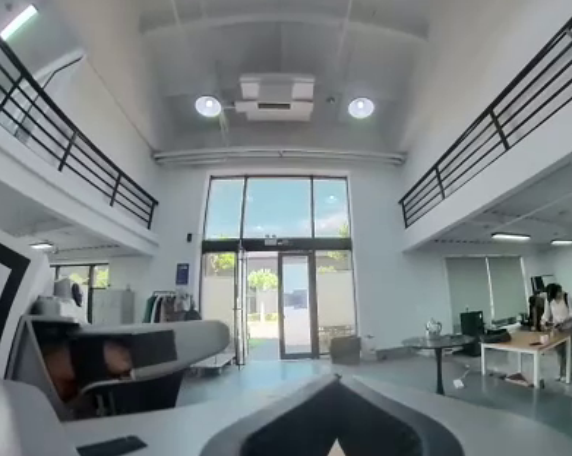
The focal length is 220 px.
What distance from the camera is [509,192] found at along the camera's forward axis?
161.5 cm

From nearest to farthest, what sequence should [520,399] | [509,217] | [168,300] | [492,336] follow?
[520,399]
[492,336]
[509,217]
[168,300]

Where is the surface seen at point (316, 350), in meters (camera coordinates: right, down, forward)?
(0.510, 2.348, 3.811)

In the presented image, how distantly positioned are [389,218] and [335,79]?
306.9 centimetres

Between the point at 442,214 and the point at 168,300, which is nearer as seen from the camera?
the point at 442,214

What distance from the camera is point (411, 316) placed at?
3637 mm

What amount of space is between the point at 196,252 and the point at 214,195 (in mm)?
1360

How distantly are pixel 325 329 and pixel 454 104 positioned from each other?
4.603 meters

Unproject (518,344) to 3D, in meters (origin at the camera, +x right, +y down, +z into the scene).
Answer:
(2.565, 1.250, 1.353)

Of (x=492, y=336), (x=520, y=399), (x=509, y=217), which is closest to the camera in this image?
(x=520, y=399)

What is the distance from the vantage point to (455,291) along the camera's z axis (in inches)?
146.23

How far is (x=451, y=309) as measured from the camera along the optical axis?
11.743ft

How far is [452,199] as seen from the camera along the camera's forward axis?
2586 millimetres

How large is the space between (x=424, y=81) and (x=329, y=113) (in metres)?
2.117

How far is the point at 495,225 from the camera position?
262.6 centimetres

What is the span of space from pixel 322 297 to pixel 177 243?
3164 millimetres

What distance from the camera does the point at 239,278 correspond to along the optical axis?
13.931 feet

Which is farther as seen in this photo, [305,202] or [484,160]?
[305,202]

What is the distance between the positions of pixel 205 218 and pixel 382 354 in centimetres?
456.8

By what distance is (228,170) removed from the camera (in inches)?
200.28

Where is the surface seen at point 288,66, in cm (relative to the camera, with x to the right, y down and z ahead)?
(-8.6, -305.1, 386.1)

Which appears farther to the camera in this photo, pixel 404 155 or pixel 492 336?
pixel 404 155

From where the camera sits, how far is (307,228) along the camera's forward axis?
15.381 ft
